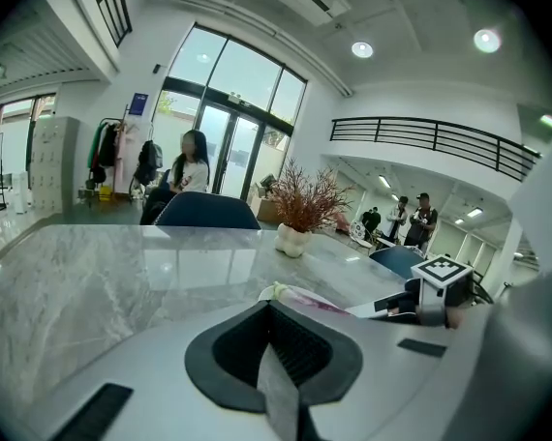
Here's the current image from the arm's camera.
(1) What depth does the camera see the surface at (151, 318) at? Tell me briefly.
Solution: Approximately 12.4 cm.
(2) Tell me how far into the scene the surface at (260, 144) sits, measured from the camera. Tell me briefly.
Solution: About 366.6 cm from the camera.
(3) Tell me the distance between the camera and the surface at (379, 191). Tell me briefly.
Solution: 508.9 cm, roughly.
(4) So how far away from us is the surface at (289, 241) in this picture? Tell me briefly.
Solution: The surface at (289, 241) sits about 40.9 cm away.
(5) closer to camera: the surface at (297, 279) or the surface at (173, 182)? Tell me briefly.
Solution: the surface at (297, 279)
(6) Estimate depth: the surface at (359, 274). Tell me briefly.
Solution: Its depth is about 43.9 cm.
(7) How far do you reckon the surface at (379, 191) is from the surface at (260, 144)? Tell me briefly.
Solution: About 469.5 cm.
